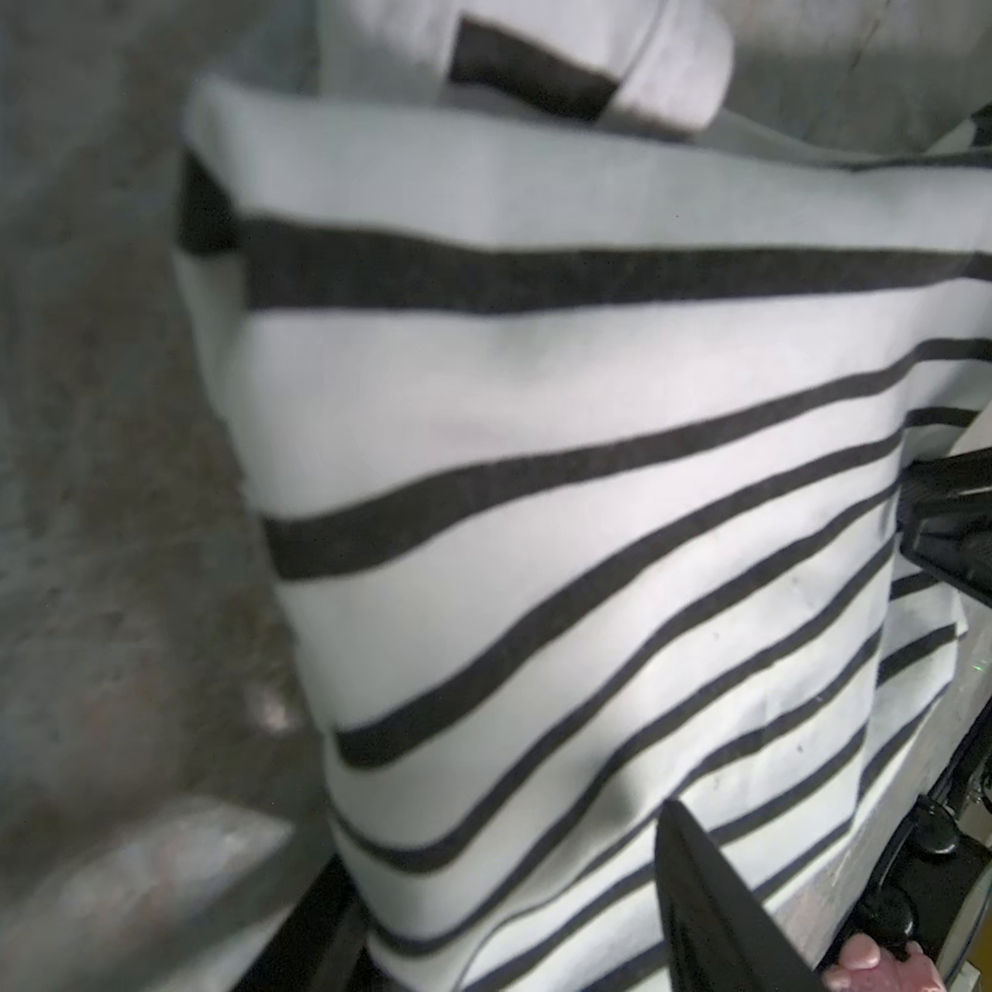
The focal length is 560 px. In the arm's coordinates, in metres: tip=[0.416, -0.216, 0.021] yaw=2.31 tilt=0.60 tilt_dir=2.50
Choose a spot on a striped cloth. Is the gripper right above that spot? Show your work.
Striped cloth: at (587, 366)
Where the gripper would land: (520, 831)
Gap right in the image ~ -0.001 m
Gap up in the image ~ 0.074 m
Image right, in the arm's axes = (cos(yaw), sin(yaw)) = (cos(2.31), sin(2.31)) = (-0.674, 0.739)
Image up, in the arm's axes = (-sin(yaw), cos(yaw)) = (-0.739, -0.674)
Move = gap right * image right + gap up * image up = -0.001 * (-0.674, 0.739) + 0.074 * (-0.739, -0.674) = (-0.054, -0.051) m
Goal = tip + move = (0.416, -0.216) + (-0.054, -0.051) = (0.362, -0.267) m
Length of the move = sqrt((-0.054)**2 + (-0.051)**2) = 0.074 m
Lined up (within 0.02 m)? 0.074 >= 0.02, so no
